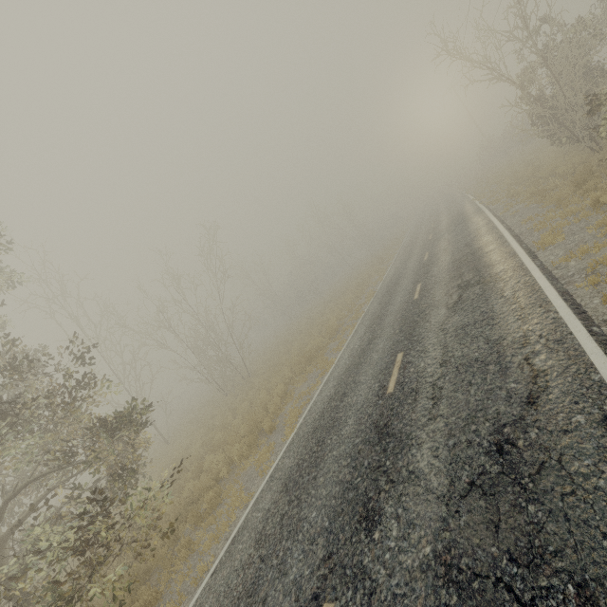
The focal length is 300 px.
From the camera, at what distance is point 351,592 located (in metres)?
3.64

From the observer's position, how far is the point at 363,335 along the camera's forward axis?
12672 mm

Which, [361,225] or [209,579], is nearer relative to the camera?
[209,579]

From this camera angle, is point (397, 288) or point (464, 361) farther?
point (397, 288)

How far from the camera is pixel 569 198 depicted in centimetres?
1075

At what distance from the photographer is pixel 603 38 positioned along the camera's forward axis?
39.1 ft

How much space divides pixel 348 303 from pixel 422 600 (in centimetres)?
2065

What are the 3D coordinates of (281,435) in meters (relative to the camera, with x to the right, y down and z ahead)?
(-0.74, 4.40, 10.09)

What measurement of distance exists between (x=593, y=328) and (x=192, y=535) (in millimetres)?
10346

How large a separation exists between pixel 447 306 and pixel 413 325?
116 cm

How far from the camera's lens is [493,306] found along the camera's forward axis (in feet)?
24.1

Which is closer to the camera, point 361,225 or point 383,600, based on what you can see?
point 383,600

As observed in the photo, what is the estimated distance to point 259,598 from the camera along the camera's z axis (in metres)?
4.52

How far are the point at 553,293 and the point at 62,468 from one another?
12.9 meters

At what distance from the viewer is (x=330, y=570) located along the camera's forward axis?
4086 mm

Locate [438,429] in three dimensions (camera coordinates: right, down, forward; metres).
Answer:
(2.23, 2.07, 5.00)

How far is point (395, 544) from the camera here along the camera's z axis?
378 centimetres

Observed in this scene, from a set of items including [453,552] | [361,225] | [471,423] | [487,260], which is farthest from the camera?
[361,225]

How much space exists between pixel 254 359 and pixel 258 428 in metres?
19.1

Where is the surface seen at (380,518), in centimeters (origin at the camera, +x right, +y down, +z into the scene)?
(109, 302, 426)

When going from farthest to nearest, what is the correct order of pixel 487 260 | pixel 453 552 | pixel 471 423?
pixel 487 260, pixel 471 423, pixel 453 552

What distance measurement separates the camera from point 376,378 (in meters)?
8.19

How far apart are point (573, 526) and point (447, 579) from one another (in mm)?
1308
